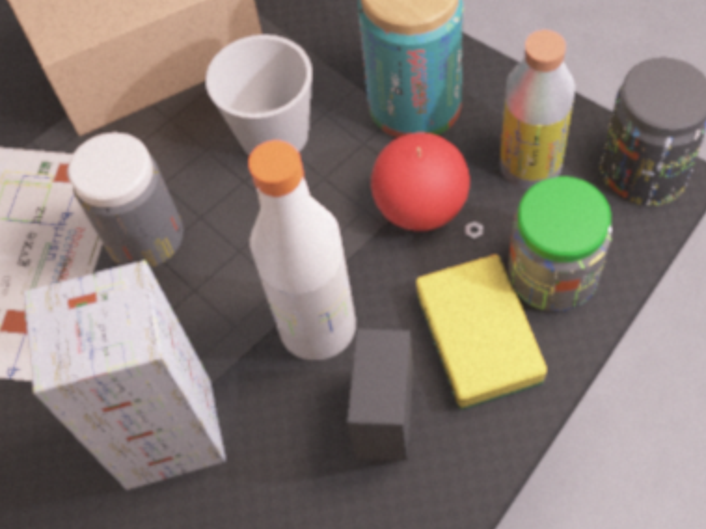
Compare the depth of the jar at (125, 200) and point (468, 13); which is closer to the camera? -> jar at (125, 200)
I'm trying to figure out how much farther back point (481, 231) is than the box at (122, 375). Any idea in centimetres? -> 23.3
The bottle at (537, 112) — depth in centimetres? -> 76.9
